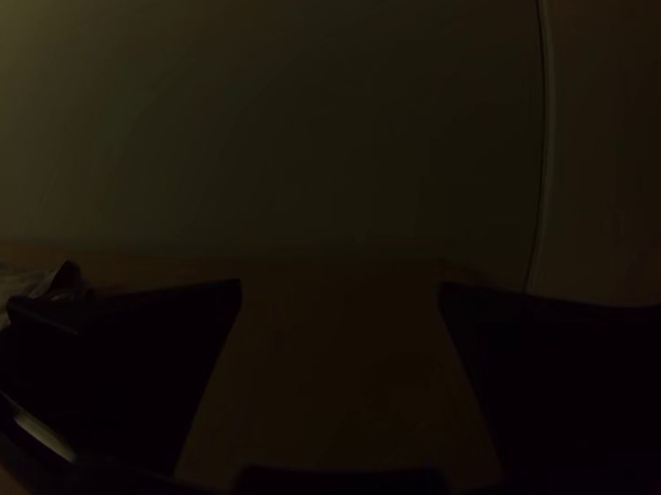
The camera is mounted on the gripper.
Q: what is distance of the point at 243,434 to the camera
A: Maybe 21 cm.
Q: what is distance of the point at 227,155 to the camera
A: Maybe 54 cm.
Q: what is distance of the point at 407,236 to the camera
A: Maybe 61 cm.
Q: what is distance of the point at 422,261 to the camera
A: Maybe 56 cm.
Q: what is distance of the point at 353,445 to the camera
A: Maybe 20 cm.
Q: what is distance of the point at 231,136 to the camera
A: Maybe 53 cm.
